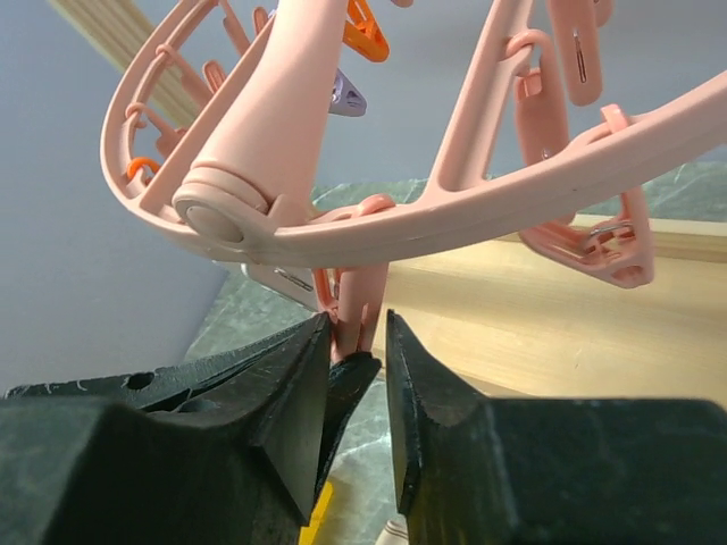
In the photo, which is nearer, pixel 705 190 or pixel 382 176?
pixel 705 190

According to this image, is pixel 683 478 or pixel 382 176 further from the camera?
pixel 382 176

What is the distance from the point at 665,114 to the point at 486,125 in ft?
0.137

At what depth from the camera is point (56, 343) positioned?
2.126 ft

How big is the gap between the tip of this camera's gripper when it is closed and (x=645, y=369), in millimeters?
391

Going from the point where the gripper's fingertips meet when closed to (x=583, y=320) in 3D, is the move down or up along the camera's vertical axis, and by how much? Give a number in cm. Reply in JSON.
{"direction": "down", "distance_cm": 3.6}

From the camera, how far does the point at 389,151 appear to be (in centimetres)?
71.5

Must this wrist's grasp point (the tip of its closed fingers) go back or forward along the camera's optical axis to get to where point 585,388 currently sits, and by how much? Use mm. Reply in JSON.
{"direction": "forward", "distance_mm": 292}

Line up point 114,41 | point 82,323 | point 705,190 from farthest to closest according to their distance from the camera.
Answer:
point 82,323
point 705,190
point 114,41

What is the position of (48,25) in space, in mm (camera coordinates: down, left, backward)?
(-344, 455, -622)

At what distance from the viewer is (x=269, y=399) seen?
0.262ft

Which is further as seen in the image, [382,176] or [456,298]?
[382,176]

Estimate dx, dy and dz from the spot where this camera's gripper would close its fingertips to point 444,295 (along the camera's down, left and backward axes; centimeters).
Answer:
(1.5, -10.0, -43.5)

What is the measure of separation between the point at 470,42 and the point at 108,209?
0.585 m

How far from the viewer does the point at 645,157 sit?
0.293 ft

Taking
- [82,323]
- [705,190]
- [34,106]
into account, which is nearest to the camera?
[705,190]

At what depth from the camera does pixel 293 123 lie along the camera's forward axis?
12.8 centimetres

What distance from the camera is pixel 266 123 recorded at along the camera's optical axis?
0.124m

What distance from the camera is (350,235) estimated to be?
0.106m

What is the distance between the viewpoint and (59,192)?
64.3 centimetres

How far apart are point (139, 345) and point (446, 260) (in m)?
0.529

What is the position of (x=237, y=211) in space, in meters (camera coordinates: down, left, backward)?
(-0.015, 0.034, -0.112)

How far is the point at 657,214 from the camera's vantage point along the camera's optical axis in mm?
507

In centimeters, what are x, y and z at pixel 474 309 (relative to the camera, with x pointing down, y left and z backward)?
(4.8, -12.6, -55.1)

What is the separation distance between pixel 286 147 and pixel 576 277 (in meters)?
0.463

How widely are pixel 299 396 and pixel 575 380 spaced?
42.6 centimetres

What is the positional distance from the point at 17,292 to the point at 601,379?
2.426 feet
